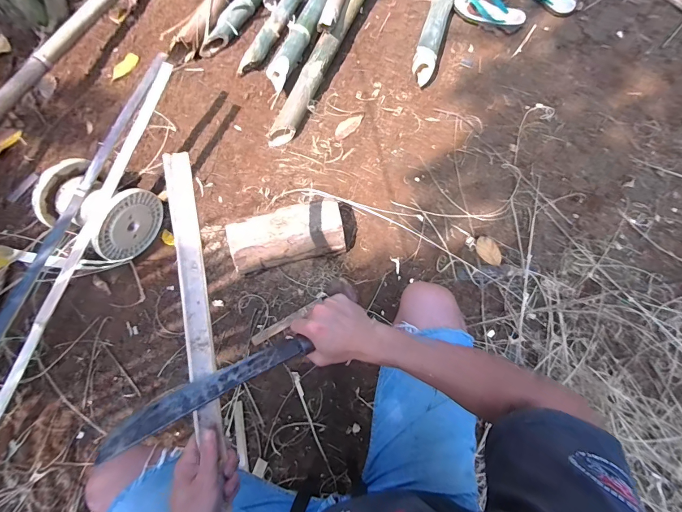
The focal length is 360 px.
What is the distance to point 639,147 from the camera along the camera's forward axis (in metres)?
1.057

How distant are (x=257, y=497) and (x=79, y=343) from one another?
25.38 inches

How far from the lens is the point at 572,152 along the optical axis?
1058 millimetres

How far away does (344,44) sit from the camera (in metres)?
1.173

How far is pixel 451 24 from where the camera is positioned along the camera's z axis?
1221 mm

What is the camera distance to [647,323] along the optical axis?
878 mm

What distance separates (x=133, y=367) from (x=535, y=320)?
3.305 feet

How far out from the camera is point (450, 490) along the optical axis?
52.0cm

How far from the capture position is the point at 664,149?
1068 mm

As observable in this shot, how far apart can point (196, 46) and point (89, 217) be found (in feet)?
2.203

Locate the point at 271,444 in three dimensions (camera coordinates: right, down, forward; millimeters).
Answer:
(-161, 437, 822)

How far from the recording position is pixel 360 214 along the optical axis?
3.283ft

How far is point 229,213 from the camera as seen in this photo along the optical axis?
1.010 meters

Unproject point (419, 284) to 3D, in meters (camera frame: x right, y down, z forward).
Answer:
(0.142, 0.051, 0.646)

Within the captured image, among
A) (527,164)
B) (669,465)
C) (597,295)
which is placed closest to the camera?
(669,465)

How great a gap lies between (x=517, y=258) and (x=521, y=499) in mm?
780

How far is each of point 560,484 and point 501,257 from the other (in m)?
0.765

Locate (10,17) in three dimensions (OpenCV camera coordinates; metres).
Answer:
(-1.127, -0.813, 1.212)

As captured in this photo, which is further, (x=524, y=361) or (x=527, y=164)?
(x=527, y=164)

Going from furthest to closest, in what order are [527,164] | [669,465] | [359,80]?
[359,80] → [527,164] → [669,465]

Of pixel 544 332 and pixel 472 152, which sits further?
pixel 472 152

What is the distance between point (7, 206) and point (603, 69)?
1.886 metres

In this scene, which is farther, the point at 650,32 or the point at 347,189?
the point at 650,32
